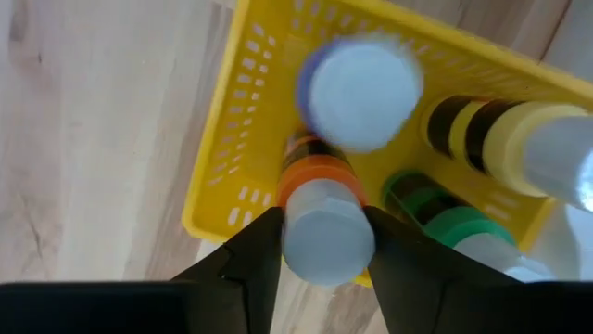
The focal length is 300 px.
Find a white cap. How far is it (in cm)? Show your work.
Pixel: (328, 241)
Edges: (328, 179), (328, 285)
Apparent size = 285 − 179 = 106 px
Physical size ≈ 3.3 cm
Distance = focal length × physical size ÷ apparent size = 300 × 3.3 ÷ 106 = 9.3 cm
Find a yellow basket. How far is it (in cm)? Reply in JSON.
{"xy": [281, 29], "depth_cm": 14.9}
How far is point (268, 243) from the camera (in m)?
0.08
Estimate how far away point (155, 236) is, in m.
0.20
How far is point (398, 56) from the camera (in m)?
0.07
